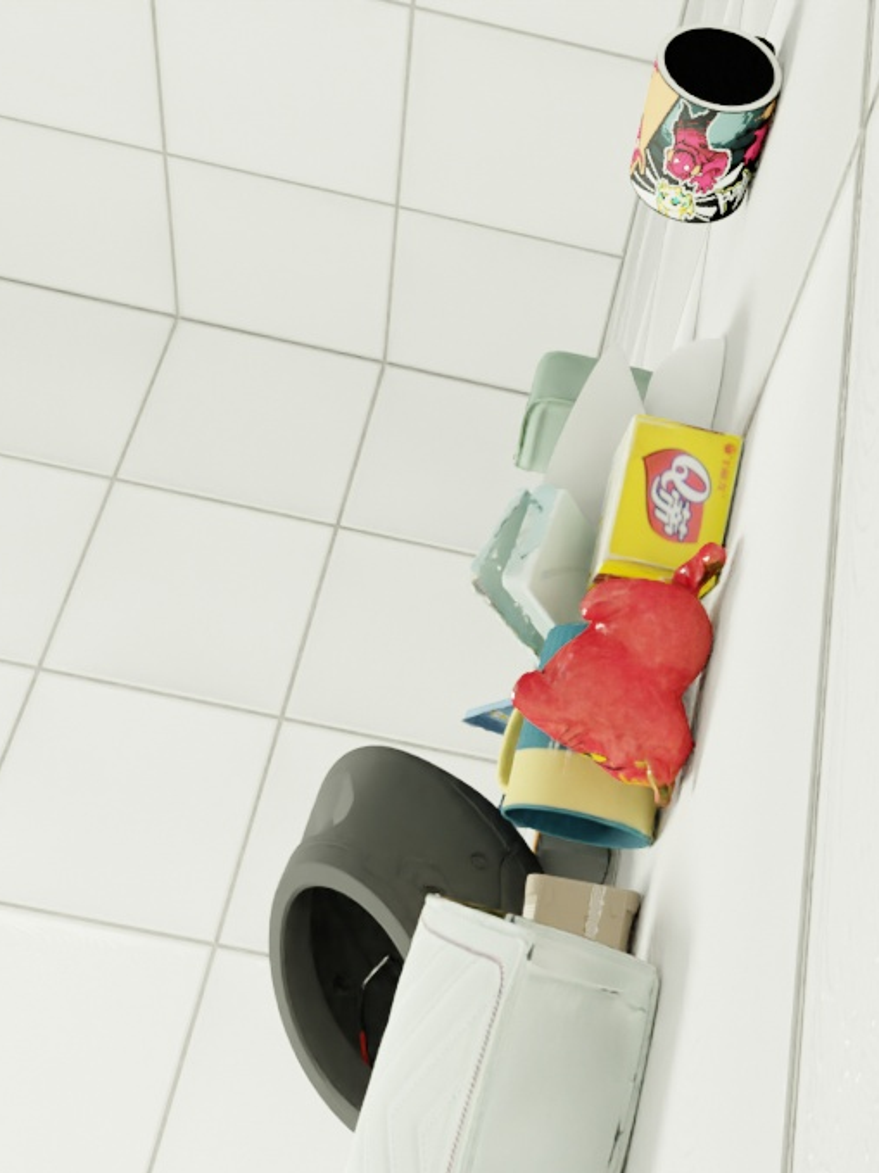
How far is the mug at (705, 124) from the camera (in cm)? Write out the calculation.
Opposite edges: (730, 30), (680, 221)
Real size: about 13.2 cm
Size in pixels = sqrt((730 - 680)^2 + (221 - 30)^2) = 197 px
Focal length: about 1580 px
Depth = focal length * real size / size in pixels = 1580 * 13.2 / 197 = 105.9 cm
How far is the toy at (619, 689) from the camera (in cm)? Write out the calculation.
Opposite edges: (719, 545), (594, 763)
Real size: about 12.4 cm
Size in pixels = sqrt((719 - 594)^2 + (763 - 545)^2) = 251 px
Depth = focal length * real size / size in pixels = 1580 * 12.4 / 251 = 78.1 cm
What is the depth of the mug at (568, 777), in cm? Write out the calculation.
Opposite edges: (552, 630), (643, 849)
Real size: about 13.1 cm
Size in pixels = sqrt((643 - 552)^2 + (849 - 630)^2) = 237 px
Depth = focal length * real size / size in pixels = 1580 * 13.1 / 237 = 87.3 cm
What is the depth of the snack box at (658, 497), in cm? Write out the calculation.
Opposite edges: (685, 424), (655, 581)
Real size: about 8.7 cm
Size in pixels = sqrt((685 - 655)^2 + (581 - 424)^2) = 160 px
Depth = focal length * real size / size in pixels = 1580 * 8.7 / 160 = 85.9 cm
